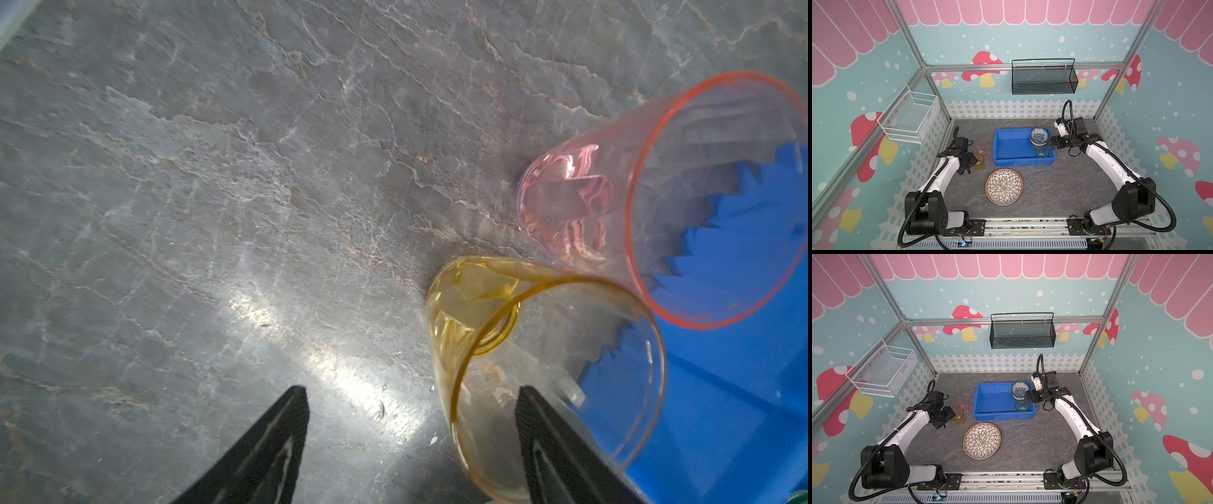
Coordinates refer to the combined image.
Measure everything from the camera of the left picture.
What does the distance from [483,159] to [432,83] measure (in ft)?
0.167

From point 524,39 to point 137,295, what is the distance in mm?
261

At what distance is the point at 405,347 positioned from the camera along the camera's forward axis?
18.5 centimetres

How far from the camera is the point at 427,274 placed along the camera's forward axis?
0.180 m

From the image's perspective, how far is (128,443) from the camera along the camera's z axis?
16.5cm

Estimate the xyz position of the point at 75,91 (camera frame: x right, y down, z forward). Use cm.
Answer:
(-16.4, -7.0, 13.8)

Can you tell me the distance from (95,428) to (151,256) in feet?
0.331

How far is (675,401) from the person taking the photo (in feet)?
0.519

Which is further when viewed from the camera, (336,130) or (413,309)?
(413,309)

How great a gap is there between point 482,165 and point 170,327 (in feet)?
0.666

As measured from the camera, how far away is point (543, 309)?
0.648 feet

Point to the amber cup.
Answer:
(464, 314)

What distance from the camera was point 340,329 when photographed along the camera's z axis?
0.176 m

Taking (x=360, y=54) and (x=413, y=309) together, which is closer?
(x=360, y=54)

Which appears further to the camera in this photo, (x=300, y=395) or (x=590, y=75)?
(x=590, y=75)

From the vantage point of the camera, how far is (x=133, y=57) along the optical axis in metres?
0.140

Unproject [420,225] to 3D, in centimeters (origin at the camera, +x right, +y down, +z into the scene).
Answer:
(0.7, -1.0, 17.5)

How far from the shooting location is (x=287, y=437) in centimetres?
8.2
